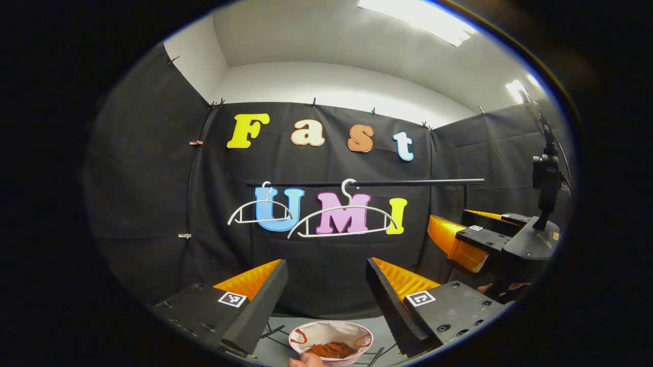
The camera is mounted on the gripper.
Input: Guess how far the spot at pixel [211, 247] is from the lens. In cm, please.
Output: Around 84.0 centimetres
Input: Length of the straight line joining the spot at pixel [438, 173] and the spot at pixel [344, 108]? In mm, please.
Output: Around 968 millimetres
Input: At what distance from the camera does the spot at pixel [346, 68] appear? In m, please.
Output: Around 1.636 metres
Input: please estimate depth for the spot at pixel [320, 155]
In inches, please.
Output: Around 42.6 inches
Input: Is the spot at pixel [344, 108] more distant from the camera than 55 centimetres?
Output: Yes
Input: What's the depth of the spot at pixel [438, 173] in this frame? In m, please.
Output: Around 1.085 metres
